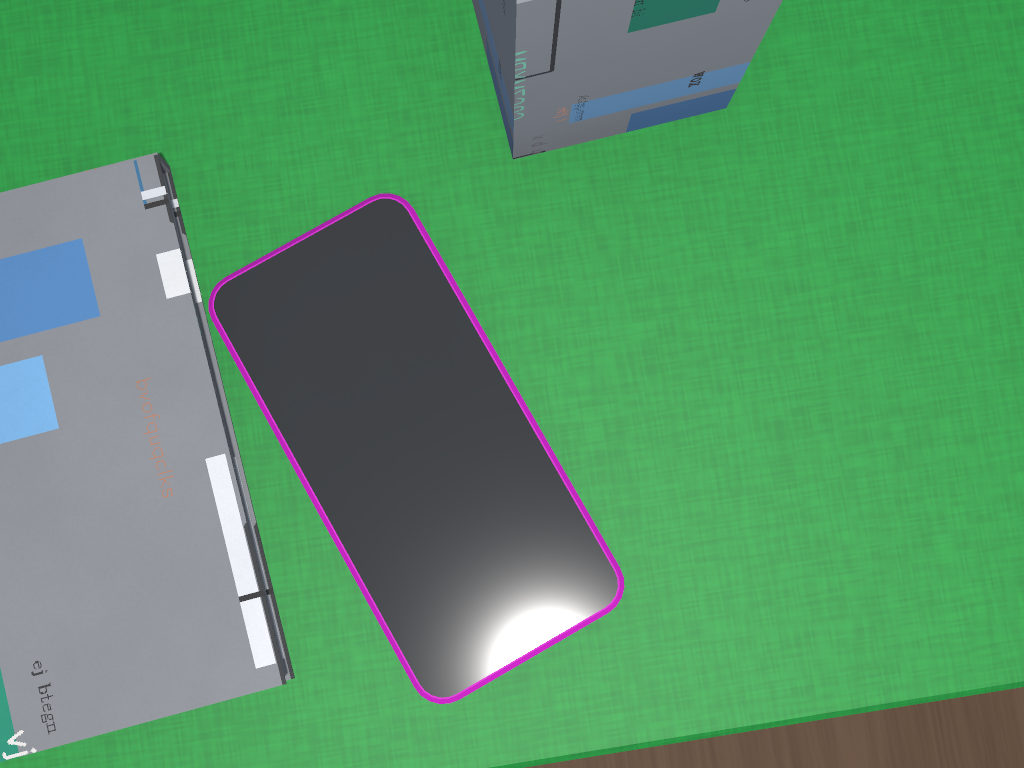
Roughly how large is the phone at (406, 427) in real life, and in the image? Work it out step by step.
Real size ≈ 14.2 cm
Edge pixels: (300, 236), (533, 656)
Size in pixels = sqrt((533 - 300)^2 + (656 - 236)^2) = 480 px
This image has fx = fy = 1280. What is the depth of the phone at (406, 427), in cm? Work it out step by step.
Distance from the camera = focal length * real size / size in pixels = 1280 * 14.2 / 480 = 37.9 cm
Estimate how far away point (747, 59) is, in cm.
35.6
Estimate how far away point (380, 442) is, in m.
0.38
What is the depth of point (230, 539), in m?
0.37
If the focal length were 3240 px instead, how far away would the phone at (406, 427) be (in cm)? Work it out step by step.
Distance from the camera = focal length * real size / size in pixels = 3240 * 14.2 / 480 = 95.8 cm
